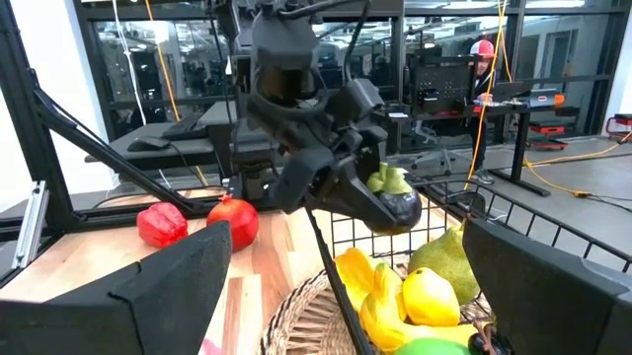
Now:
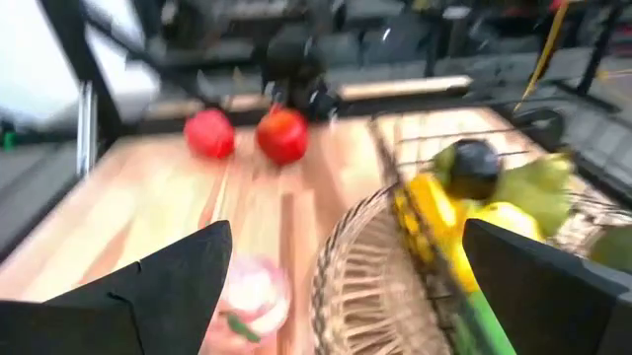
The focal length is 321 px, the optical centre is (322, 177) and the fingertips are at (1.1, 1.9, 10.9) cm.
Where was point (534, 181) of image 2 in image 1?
[448, 250]
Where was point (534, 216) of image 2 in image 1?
[450, 282]
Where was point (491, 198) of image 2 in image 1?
[416, 265]
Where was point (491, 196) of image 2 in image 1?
[416, 263]
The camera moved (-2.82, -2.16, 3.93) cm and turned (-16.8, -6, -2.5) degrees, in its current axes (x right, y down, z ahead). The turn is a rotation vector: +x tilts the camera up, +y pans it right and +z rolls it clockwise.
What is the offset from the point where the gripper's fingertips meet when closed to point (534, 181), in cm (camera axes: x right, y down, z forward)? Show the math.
Same point in image 1: (448, 250)
Lens distortion: small
With the camera's turn undone = (448, 250) rotated by (16.8, 6, 2.5) degrees = (483, 162)
Shift in x = 483 − 534 = -51 px
Pixels from centre = 483 − 322 = 161 px
Depth = (focal length × move right − pixels from centre × move ahead) / shift = (321 × (-2.82) − 161 × 3.93) / (-51) = (-905.22 − 632.73) / (-51) = -1537.95 / (-51) = 30.2 cm
Right of the camera ≈ 20.2 cm
Down from the camera ≈ 0.5 cm
Offset = (right, down, depth) − fingertips = (20.2, 0.5, 30.2) − (1.1, 1.9, 10.9) = (19.1, -1.4, 19.3) cm
Would closing now pinch that exact spot? no
